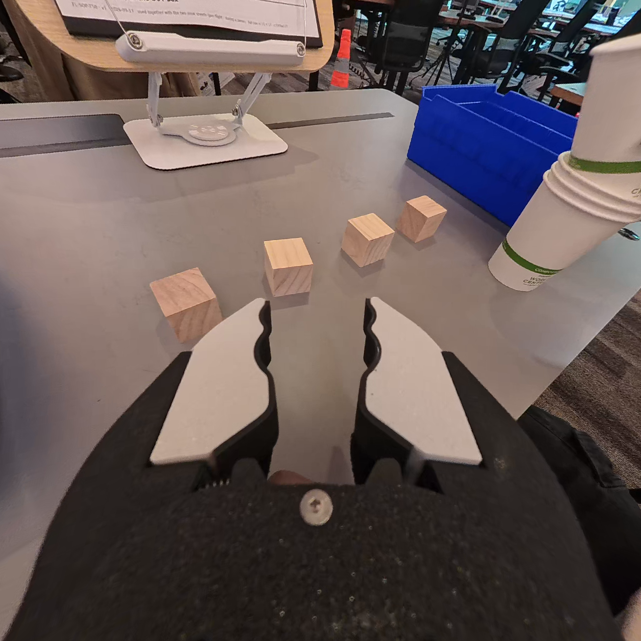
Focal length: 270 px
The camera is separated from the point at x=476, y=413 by 71 millimetres.
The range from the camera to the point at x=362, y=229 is 292 millimetres.
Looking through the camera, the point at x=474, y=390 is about 77 millimetres away.
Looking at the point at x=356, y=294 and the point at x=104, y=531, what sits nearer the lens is the point at x=104, y=531.
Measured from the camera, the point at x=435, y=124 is 435 millimetres away.
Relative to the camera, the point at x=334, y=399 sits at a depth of 217 millimetres.
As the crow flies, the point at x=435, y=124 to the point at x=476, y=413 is 520 millimetres.
